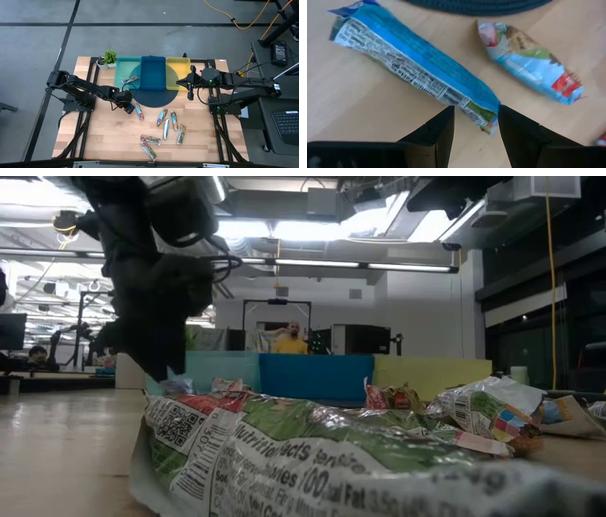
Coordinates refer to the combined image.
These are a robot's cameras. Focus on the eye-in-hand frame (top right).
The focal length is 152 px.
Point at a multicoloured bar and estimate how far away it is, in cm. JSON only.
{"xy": [529, 63], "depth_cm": 11.8}
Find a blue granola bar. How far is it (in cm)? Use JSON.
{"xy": [414, 65], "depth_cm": 8.6}
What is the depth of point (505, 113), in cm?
8.9
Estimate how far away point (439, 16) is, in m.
0.112
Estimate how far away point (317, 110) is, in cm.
9.5
